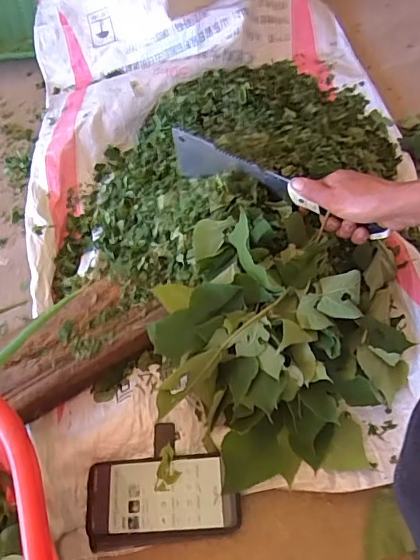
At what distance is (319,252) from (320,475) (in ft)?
0.83

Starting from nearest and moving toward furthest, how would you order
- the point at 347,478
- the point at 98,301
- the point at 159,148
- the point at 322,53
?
the point at 347,478 < the point at 98,301 < the point at 159,148 < the point at 322,53

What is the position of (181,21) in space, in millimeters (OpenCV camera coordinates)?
(-49, -444, 832)

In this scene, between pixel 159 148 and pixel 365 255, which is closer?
pixel 365 255

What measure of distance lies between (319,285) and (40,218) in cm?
43.4

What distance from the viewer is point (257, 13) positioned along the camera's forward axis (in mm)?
846

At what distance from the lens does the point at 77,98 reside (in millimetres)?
853

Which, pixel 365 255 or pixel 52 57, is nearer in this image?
pixel 365 255

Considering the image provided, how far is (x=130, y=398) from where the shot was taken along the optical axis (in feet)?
1.93

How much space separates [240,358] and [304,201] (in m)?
0.20

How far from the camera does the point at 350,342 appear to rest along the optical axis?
565mm

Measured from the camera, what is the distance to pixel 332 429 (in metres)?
0.54

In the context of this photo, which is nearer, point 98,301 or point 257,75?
point 98,301

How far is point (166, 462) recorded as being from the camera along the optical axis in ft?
1.73

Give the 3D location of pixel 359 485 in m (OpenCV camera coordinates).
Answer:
(0.156, 0.215, 0.508)

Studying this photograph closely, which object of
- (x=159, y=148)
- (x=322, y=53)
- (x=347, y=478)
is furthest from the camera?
(x=322, y=53)

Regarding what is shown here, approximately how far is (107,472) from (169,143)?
49.5 cm

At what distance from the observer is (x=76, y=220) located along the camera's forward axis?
0.74 metres

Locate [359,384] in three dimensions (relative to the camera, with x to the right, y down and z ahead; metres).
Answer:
(0.168, 0.117, 0.545)

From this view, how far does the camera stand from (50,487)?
0.53 meters

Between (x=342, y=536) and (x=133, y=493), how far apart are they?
22.5 centimetres

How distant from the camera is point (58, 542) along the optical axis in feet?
1.64

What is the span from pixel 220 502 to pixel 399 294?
0.33 meters
